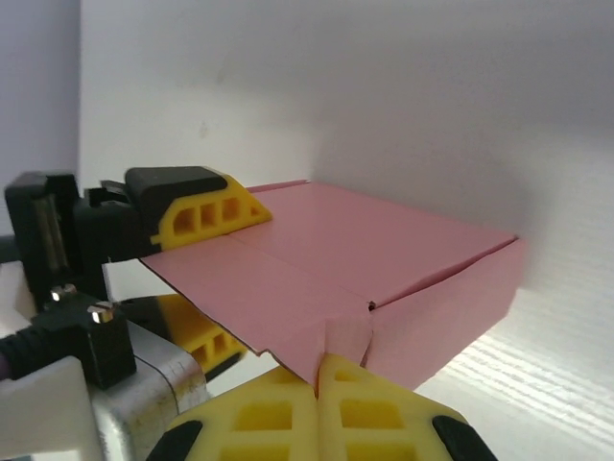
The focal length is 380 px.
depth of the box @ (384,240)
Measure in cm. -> 14.9 cm
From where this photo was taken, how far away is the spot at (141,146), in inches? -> 17.9 in
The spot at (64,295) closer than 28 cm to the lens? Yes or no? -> Yes
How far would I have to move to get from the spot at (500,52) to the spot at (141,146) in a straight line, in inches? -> 15.9 in
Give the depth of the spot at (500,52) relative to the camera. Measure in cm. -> 18.2 cm
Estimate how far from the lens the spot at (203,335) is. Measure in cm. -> 16.3 cm
